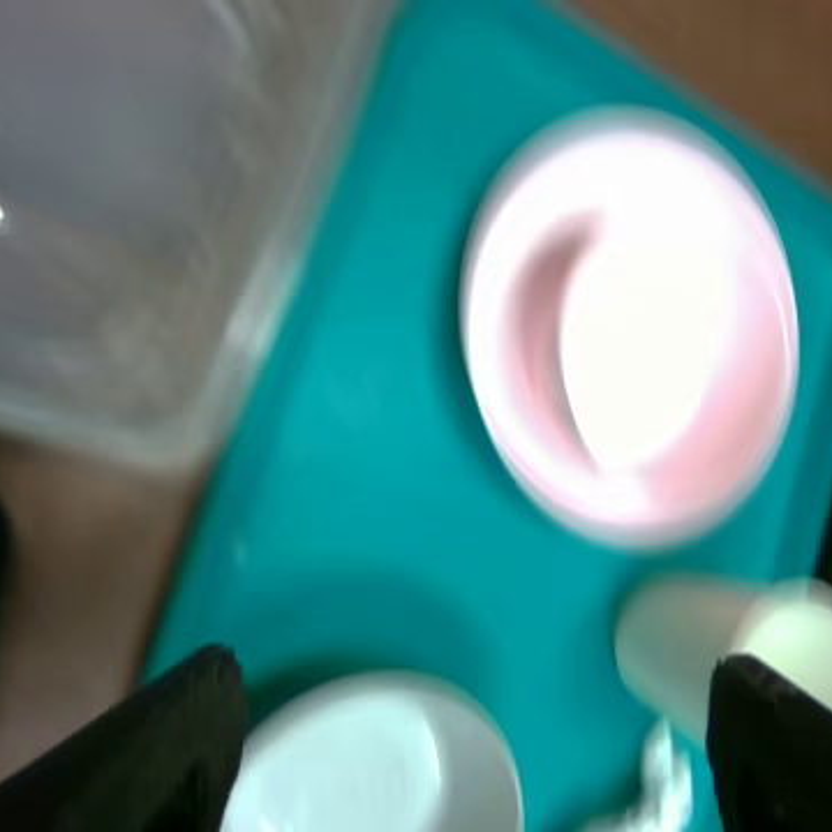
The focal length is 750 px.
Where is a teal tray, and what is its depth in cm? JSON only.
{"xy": [377, 558], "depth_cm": 30.7}
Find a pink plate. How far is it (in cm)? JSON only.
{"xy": [629, 303], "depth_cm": 35.4}
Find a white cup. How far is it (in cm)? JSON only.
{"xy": [701, 620], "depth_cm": 31.1}
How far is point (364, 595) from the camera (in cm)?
30.4
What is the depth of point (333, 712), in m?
0.29
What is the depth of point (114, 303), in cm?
26.3
